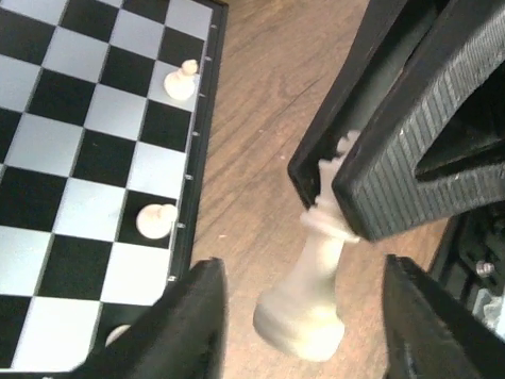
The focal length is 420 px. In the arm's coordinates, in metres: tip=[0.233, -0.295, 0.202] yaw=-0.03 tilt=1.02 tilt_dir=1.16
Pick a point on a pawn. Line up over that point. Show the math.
Pawn: pixel (156, 218)
Spot straight below the gripper: (304, 283)
Gap right in the picture ≈ -0.001 m
Gap up in the picture ≈ 0.054 m
Picture right, in the arm's axes = (cos(yaw), sin(yaw)) = (cos(-0.03), sin(-0.03)) = (1.000, -0.030)
Picture up, in the arm's axes = (-sin(yaw), cos(yaw)) = (0.030, 1.000)
Move = gap right * picture right + gap up * picture up = -0.001 * (1.000, -0.030) + 0.054 * (0.030, 1.000) = (0.001, 0.054) m
New position = tip + move = (0.233, -0.295) + (0.001, 0.054) = (0.234, -0.241) m
Length of the move = sqrt(0.001^2 + 0.054^2) = 0.054 m
Lined up before moving (within 0.02 m)? 0.054 >= 0.02, so no
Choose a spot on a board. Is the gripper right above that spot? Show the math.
Board: pixel (74, 138)
Spot straight below the gripper: (304, 283)
Gap right in the picture ≈ -0.053 m
Gap up in the picture ≈ 0.096 m
Picture right, in the arm's axes = (cos(yaw), sin(yaw)) = (cos(-0.03), sin(-0.03)) = (1.000, -0.030)
Picture up, in the arm's axes = (-sin(yaw), cos(yaw)) = (0.030, 1.000)
Move = gap right * picture right + gap up * picture up = -0.053 * (1.000, -0.030) + 0.096 * (0.030, 1.000) = (-0.050, 0.098) m
New position = tip + move = (0.233, -0.295) + (-0.050, 0.098) = (0.183, -0.197) m
Length of the move = sqrt((-0.050)^2 + 0.098^2) = 0.110 m
Lined up (within 0.02 m)? 0.110 >= 0.02, so no
